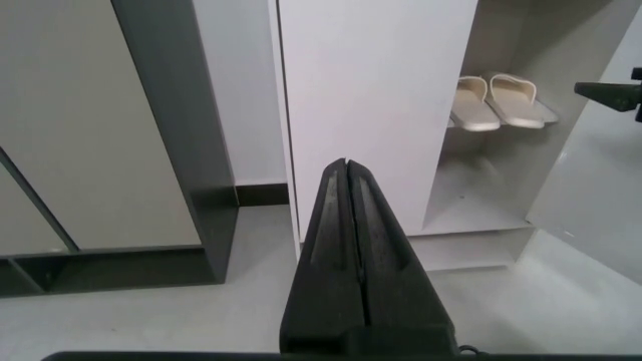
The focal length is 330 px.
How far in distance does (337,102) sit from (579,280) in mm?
719

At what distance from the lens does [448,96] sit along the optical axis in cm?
51.0

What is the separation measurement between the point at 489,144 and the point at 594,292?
0.407 metres

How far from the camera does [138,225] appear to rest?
0.620 meters

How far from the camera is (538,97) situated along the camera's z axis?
654 mm

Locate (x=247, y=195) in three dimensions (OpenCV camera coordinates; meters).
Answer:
(-0.207, 0.025, 0.936)

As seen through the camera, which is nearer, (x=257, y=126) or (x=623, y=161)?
(x=623, y=161)

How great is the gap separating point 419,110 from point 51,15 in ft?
1.689

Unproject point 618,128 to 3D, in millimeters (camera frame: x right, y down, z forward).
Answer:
(480, -93, 517)

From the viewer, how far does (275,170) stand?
35.48 inches

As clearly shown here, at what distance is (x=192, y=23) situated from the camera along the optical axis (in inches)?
25.44

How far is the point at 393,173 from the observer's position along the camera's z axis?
1.953 feet

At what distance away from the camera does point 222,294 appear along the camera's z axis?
0.736 m

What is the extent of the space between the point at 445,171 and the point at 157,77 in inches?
25.91

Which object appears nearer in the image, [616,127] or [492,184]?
[616,127]

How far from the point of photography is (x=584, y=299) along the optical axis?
0.718 metres

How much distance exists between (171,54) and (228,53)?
0.607 feet

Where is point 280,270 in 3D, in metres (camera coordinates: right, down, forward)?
(-0.094, 0.201, 0.782)

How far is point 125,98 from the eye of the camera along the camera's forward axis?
1.546ft

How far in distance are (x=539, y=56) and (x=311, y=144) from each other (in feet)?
1.663

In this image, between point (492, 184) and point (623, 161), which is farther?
point (492, 184)
